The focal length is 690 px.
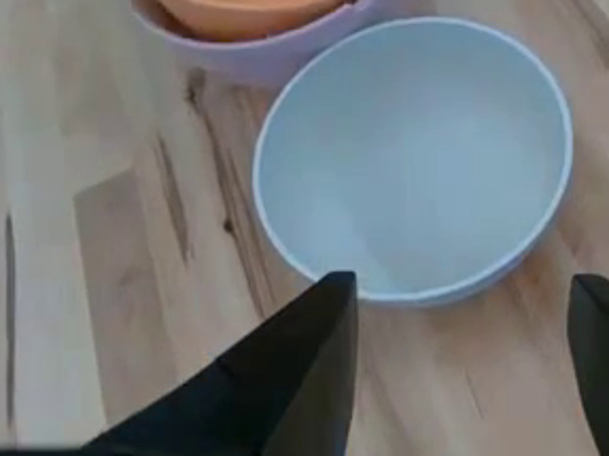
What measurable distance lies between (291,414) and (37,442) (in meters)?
0.375

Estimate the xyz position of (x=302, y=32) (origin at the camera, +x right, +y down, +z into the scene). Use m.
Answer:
(0.000, -0.097, 0.340)

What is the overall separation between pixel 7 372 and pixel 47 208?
104 millimetres

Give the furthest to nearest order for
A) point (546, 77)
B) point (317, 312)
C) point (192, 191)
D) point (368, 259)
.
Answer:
point (192, 191) → point (368, 259) → point (546, 77) → point (317, 312)

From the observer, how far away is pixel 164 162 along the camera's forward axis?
452 mm

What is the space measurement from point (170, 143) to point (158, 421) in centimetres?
40.6

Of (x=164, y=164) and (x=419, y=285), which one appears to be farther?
(x=164, y=164)

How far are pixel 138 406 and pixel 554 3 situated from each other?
33.5cm

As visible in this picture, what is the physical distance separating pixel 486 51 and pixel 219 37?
14.2cm

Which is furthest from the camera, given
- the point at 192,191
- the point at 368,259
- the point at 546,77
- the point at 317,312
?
the point at 192,191

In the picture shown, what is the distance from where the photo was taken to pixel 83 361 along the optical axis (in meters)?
0.412

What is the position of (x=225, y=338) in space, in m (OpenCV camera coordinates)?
(-0.041, 0.059, 0.387)

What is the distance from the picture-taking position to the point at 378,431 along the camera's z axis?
1.101 ft

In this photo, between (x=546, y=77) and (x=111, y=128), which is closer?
(x=546, y=77)

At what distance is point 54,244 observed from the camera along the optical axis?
1.492ft

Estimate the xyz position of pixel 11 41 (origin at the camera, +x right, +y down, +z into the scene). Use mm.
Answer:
(-220, -143, 552)

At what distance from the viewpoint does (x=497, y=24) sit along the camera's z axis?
40.7 centimetres

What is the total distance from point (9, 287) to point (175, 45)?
19.0 cm

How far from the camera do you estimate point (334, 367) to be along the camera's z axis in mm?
84

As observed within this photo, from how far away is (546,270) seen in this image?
337mm

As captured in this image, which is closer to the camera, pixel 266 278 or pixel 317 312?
pixel 317 312

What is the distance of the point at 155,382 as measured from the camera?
390 millimetres

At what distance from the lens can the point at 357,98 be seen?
0.361 m
